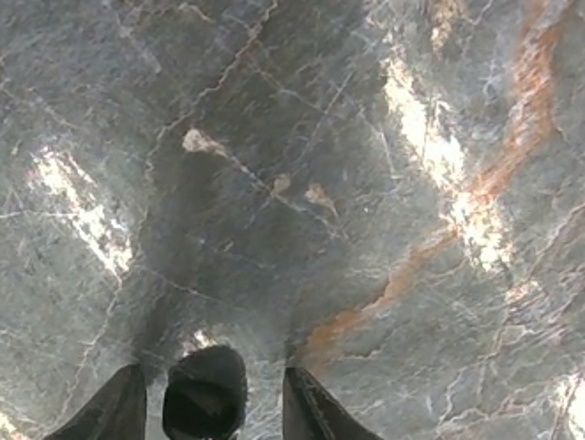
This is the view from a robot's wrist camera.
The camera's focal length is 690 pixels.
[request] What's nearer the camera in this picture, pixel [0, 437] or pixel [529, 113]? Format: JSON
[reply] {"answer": "pixel [529, 113]"}
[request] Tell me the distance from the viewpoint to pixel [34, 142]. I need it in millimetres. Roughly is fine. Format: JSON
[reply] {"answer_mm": 130}
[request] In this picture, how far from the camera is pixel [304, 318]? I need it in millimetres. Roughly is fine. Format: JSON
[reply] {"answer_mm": 146}
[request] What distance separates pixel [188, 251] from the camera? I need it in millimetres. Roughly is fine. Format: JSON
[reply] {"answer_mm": 139}
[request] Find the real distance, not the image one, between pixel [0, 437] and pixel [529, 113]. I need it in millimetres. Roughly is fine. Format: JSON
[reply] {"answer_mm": 135}
